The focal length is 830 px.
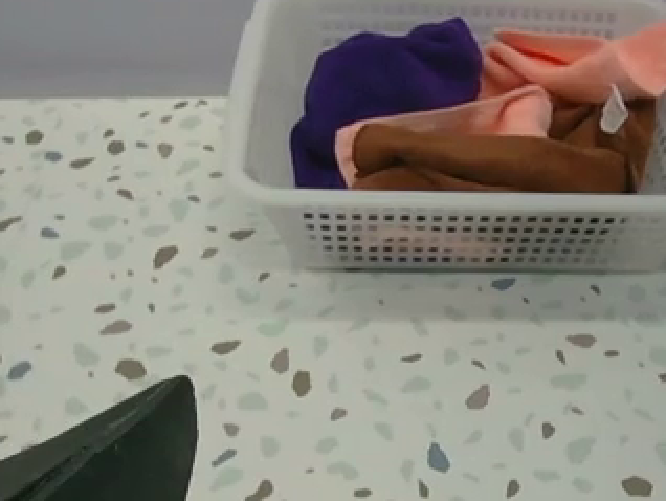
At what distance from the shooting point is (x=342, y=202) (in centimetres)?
52.0

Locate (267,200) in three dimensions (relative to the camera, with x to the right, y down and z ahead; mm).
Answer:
(-39, -30, 517)

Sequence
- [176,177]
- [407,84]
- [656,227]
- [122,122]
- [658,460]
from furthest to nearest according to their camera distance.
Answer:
1. [122,122]
2. [176,177]
3. [407,84]
4. [656,227]
5. [658,460]

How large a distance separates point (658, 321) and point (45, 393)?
418 millimetres

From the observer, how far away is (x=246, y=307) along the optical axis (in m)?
0.592

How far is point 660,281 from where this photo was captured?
594mm

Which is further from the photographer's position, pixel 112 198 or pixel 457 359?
pixel 112 198

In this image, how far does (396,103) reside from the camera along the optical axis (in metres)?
0.636

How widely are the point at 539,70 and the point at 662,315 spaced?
0.217 metres

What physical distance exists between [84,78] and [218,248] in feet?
0.877

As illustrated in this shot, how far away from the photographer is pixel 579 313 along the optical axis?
1.887 ft

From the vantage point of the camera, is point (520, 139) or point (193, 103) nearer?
point (520, 139)

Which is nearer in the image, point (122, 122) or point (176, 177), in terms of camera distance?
point (176, 177)

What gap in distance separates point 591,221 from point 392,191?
0.445ft

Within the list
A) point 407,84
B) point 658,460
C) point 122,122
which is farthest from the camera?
point 122,122

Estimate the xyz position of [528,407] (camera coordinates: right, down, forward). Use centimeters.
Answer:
(12.7, 10.2, 52.1)

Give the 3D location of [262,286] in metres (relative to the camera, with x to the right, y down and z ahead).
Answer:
(-0.049, 0.026, 0.605)

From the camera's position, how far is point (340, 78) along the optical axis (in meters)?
0.655

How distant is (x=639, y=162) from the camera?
1.935 feet

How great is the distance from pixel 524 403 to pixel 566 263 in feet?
0.400

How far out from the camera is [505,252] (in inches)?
22.87

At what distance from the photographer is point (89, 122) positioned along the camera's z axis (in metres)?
0.743

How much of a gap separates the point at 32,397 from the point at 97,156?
239 mm
